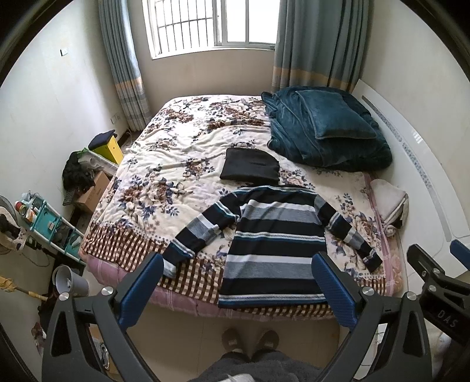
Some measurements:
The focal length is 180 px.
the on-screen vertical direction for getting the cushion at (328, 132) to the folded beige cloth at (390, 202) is down
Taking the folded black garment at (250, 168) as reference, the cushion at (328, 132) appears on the right side in the photo.
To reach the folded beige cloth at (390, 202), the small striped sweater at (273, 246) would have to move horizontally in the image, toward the right.
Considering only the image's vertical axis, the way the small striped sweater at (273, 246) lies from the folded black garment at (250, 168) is down.
